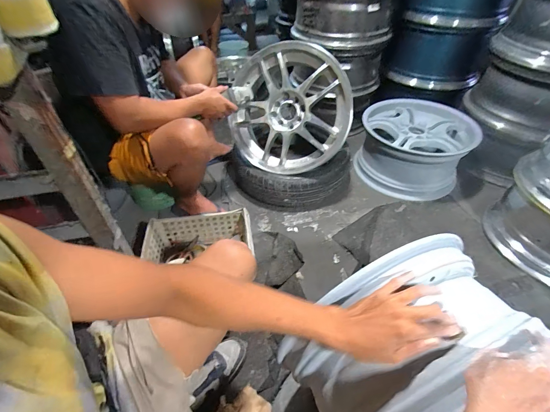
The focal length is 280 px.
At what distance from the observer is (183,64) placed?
115.5 centimetres

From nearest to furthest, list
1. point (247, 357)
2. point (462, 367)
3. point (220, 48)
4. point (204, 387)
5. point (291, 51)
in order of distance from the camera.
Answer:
point (462, 367), point (204, 387), point (247, 357), point (291, 51), point (220, 48)

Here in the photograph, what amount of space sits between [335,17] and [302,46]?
0.382m

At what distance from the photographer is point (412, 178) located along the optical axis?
45.15 inches

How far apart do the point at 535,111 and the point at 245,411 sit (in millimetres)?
1414

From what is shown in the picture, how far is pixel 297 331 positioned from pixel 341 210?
818mm

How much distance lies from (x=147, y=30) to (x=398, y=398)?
1046 millimetres

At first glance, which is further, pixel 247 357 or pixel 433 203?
pixel 433 203

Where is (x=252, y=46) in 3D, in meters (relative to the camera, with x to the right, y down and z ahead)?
(-0.187, -1.330, 2.343)

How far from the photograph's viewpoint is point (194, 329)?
50.0cm

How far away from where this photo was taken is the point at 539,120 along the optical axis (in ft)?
3.505

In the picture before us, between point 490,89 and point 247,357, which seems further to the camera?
point 490,89

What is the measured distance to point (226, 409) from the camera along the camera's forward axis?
65.5 cm

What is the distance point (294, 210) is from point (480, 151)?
0.903 metres

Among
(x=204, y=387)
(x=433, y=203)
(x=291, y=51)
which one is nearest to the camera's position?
(x=204, y=387)

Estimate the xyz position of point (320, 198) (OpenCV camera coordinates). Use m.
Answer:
(0.183, -0.032, 1.140)

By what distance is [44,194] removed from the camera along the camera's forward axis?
60.4 cm

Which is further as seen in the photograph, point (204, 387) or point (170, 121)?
point (170, 121)

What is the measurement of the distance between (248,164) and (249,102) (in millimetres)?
243

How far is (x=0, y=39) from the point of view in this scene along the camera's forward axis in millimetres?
389

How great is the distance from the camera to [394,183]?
119.7 cm

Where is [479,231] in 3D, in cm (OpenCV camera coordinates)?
(75.1, 9.3, 103.3)

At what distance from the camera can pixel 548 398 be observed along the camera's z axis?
29.2 centimetres
